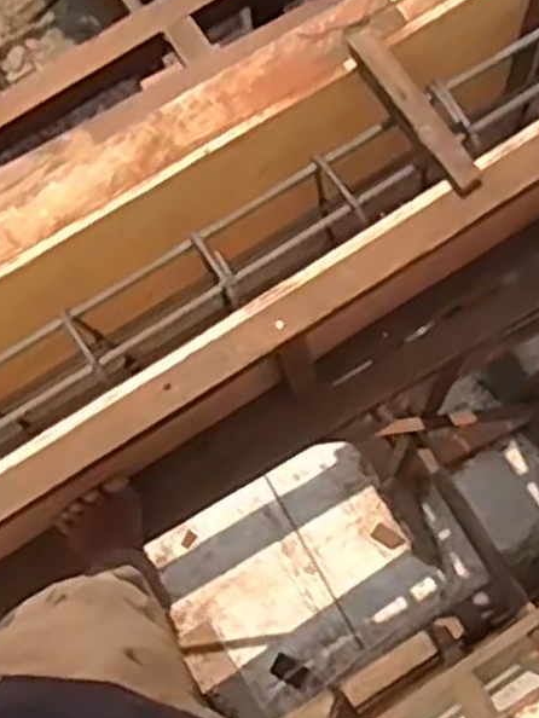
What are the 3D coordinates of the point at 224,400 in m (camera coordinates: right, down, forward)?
(-0.059, 0.056, 1.294)

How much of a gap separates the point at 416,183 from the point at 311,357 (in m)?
0.355

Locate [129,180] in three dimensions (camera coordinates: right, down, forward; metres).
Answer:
(-0.143, -0.185, 1.016)

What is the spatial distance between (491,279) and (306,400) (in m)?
0.314

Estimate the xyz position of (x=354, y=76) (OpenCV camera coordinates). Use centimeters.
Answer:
(9.2, -30.1, 102.4)

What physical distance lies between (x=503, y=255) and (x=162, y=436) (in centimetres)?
53.1

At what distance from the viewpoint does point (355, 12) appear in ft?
3.352

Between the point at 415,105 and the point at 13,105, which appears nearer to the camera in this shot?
the point at 415,105

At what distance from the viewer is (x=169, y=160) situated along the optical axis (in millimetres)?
1020

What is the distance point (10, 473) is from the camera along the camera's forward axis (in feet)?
3.177

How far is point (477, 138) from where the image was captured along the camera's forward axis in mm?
1047

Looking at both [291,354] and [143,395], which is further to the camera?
[291,354]

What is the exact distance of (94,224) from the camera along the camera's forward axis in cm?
102.2

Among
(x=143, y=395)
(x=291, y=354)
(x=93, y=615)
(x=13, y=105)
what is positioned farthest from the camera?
(x=13, y=105)

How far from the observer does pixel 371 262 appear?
0.954m

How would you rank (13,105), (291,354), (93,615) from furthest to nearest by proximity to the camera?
(13,105)
(291,354)
(93,615)

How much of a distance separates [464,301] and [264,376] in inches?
12.14

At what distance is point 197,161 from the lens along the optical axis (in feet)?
3.372

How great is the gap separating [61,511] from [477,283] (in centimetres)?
64.6

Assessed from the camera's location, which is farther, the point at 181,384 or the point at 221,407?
the point at 221,407

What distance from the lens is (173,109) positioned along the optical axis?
3.372 feet

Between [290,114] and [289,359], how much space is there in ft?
1.201

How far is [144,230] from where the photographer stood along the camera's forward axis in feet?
3.569
